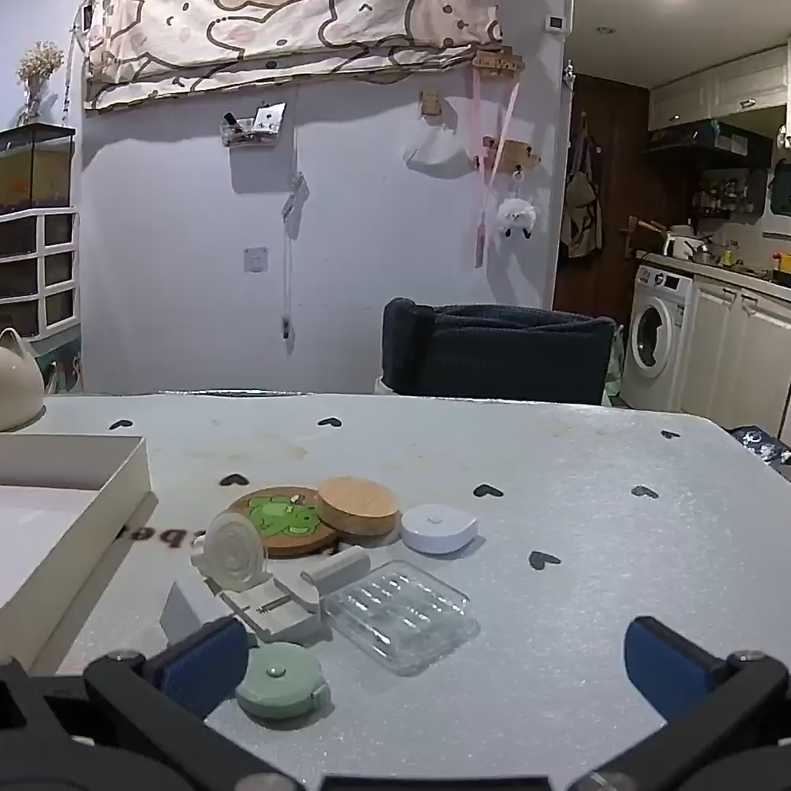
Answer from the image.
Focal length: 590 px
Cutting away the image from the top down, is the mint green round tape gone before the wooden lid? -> no
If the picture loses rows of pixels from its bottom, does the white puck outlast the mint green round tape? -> yes
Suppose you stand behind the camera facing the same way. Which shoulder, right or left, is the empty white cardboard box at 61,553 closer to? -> left
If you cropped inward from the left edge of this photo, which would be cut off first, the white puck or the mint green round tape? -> the mint green round tape
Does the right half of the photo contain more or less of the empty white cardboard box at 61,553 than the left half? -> less
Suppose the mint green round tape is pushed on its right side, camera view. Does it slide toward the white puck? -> no
